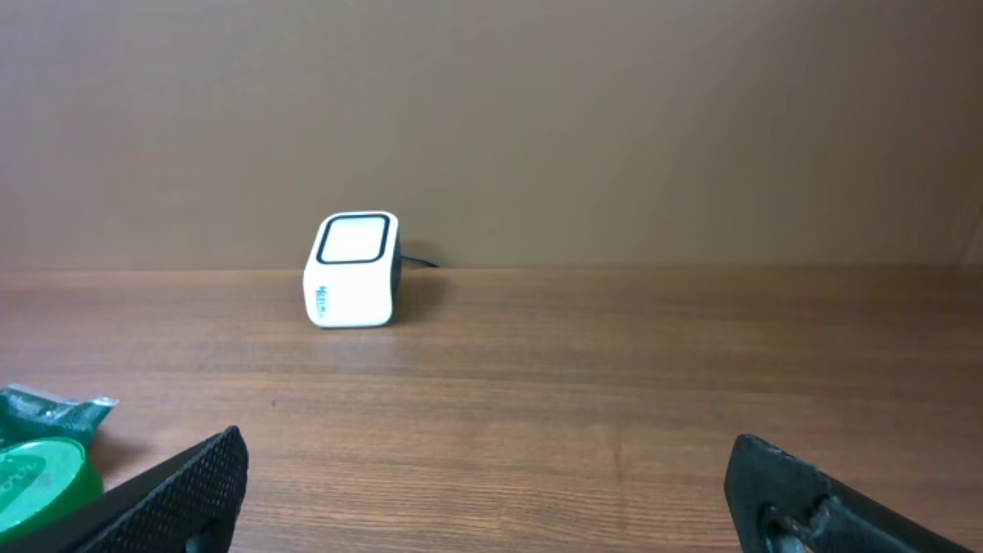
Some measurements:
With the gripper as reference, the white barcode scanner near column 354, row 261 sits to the left.
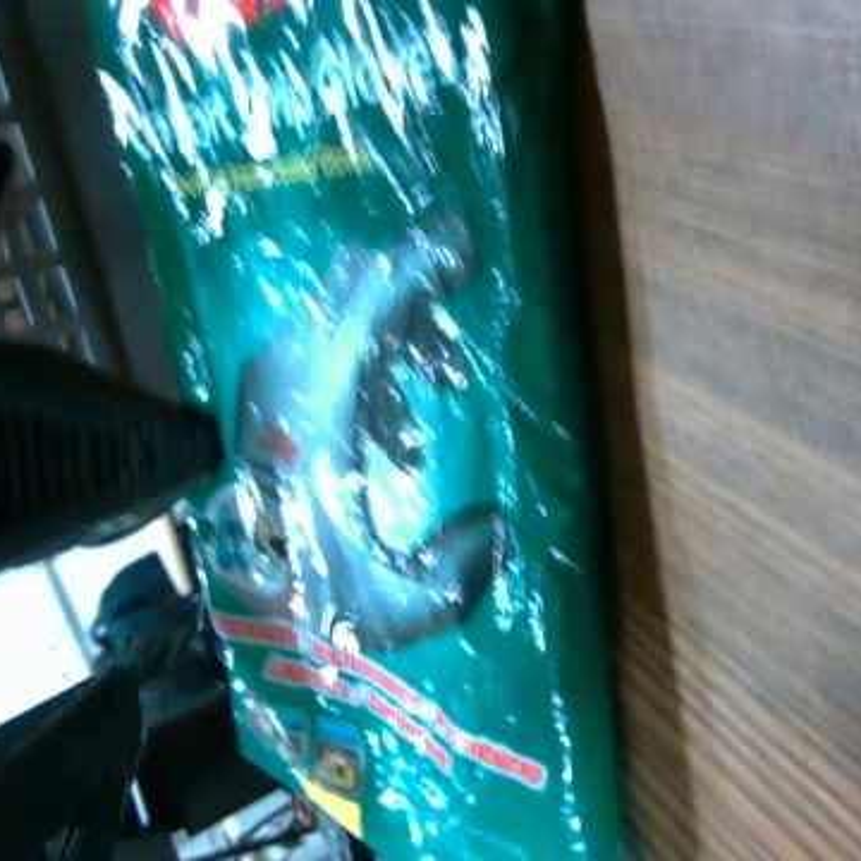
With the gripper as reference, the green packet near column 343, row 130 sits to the left.
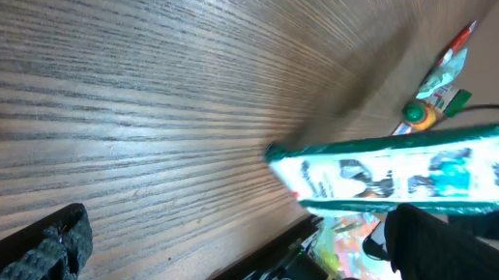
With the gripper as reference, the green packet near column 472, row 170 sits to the right.
